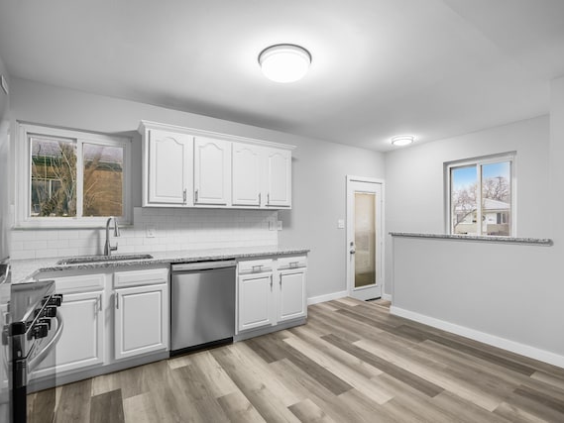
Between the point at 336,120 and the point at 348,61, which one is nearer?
the point at 348,61

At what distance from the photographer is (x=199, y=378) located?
2.36m

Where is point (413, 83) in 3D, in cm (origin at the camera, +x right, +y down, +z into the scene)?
(125, -121, 280)

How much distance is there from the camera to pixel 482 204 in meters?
4.40

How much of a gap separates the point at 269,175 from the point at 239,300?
152cm

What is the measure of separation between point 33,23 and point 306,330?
354 cm

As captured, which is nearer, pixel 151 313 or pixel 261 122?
pixel 151 313

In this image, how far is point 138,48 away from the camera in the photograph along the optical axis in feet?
7.39

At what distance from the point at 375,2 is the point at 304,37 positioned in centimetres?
51

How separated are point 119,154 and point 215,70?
1431mm

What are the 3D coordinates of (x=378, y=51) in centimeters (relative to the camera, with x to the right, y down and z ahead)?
(73, -122, 225)

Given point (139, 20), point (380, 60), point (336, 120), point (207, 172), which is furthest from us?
point (336, 120)

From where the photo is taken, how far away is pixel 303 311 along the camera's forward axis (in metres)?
3.55

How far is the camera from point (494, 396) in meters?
2.09

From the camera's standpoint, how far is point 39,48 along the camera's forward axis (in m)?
2.24

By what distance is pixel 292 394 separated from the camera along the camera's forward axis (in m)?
2.15

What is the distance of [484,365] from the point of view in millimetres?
2552

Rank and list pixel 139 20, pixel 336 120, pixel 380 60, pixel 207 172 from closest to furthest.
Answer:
1. pixel 139 20
2. pixel 380 60
3. pixel 207 172
4. pixel 336 120

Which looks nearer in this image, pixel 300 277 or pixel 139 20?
pixel 139 20

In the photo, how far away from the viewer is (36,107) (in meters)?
2.72

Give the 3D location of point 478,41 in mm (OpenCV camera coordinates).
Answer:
(1424, -1236, 2143)

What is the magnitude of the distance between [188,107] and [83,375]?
2.73 meters

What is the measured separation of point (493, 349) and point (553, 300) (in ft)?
2.32
